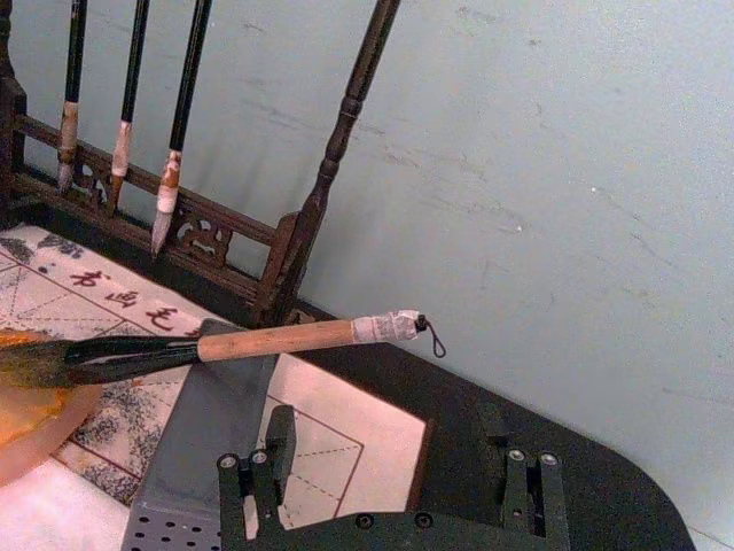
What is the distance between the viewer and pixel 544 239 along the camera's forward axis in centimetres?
38.1

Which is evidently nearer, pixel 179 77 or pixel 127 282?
pixel 127 282

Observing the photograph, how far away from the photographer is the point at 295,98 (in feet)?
1.30

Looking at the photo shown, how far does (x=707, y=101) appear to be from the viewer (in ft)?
1.04

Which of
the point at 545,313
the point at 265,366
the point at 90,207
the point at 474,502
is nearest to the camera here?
the point at 265,366

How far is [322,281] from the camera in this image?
1.488 ft

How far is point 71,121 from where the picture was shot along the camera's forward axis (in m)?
0.31

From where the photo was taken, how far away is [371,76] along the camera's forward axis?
0.880 feet

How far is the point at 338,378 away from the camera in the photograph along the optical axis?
1.214ft

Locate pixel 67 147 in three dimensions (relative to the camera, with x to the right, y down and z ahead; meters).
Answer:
(-0.208, -0.090, 0.314)

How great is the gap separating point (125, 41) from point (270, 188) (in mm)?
194

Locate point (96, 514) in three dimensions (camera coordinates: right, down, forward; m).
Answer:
(-0.132, 0.118, 0.220)

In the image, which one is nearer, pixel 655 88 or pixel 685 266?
pixel 655 88

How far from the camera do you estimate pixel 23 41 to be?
0.45 m

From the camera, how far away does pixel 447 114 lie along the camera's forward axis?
14.46 inches

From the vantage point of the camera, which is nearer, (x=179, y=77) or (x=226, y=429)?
(x=226, y=429)

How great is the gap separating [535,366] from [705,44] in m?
0.28

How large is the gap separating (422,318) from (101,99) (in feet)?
1.39

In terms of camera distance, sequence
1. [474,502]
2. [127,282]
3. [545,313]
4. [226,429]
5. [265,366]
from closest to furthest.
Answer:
[226,429]
[265,366]
[474,502]
[127,282]
[545,313]

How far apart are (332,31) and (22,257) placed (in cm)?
31.0

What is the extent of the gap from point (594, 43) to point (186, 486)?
374mm

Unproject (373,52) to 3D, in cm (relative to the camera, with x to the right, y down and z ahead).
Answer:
(0.5, -13.0, 26.0)

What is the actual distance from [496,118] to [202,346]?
0.28m
